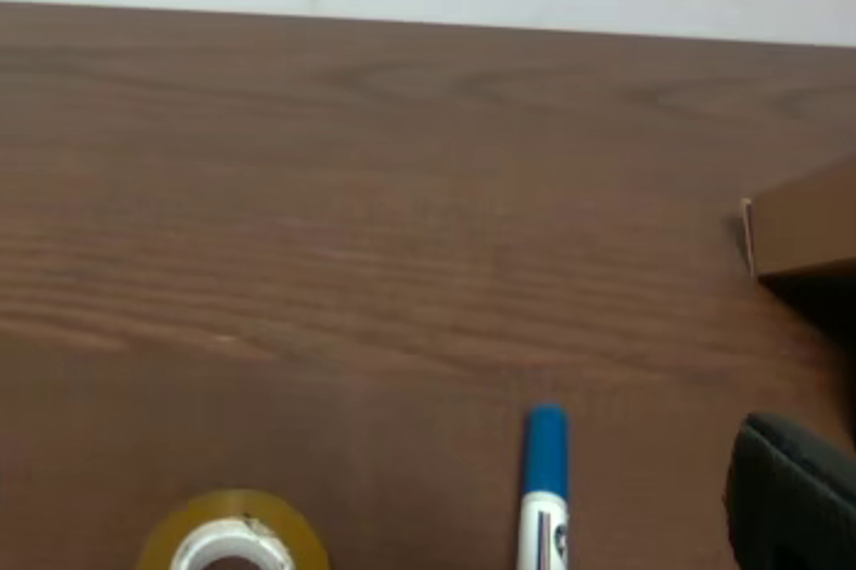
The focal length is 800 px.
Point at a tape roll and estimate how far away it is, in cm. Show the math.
Location: (243, 524)
Edge pixels: (143, 549), (324, 549)
Apparent size = 324 - 143 = 181 px
Actual size ~ 5.3 cm
Distance from the camera = focal length * actual size / apparent size = 800 * 5.3 / 181 = 23.4 cm
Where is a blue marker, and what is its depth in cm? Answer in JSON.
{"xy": [544, 507], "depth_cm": 24.9}
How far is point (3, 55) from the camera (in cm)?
54.3
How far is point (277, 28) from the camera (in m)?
0.588
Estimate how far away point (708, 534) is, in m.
0.259
